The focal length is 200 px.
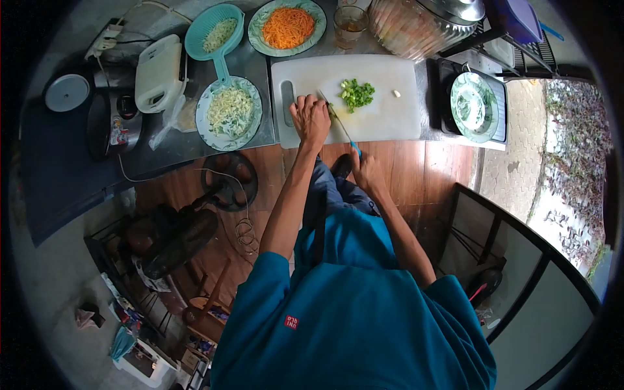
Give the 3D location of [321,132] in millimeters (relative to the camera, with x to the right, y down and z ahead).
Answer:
(17, -153, 446)

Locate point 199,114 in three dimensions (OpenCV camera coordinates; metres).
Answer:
(-0.338, -0.247, 0.482)

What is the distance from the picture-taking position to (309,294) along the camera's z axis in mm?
285

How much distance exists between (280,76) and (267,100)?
0.081 metres

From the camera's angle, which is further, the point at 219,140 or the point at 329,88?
the point at 219,140

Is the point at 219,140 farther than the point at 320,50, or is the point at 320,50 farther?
the point at 219,140

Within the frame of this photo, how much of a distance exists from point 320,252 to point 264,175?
3.272ft

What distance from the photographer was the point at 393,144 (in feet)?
4.051

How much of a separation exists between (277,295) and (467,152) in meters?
1.627

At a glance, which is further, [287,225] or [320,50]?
[320,50]

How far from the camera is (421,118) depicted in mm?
474

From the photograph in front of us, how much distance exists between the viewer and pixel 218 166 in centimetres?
131.8

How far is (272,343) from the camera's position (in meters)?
0.194

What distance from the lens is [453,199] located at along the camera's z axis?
127.0 centimetres

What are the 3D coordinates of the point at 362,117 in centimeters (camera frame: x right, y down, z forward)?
(12.8, -21.4, 48.5)

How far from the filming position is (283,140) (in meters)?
0.521

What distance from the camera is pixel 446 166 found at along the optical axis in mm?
1227

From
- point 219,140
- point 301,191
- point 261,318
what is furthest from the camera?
point 219,140

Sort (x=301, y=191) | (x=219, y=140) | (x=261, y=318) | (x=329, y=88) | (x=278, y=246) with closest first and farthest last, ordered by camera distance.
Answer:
(x=261, y=318)
(x=278, y=246)
(x=301, y=191)
(x=329, y=88)
(x=219, y=140)

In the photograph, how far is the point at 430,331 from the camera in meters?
0.178

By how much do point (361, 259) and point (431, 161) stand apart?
1158 mm

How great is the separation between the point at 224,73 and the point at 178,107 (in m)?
0.148

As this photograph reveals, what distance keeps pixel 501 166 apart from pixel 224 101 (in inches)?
85.75
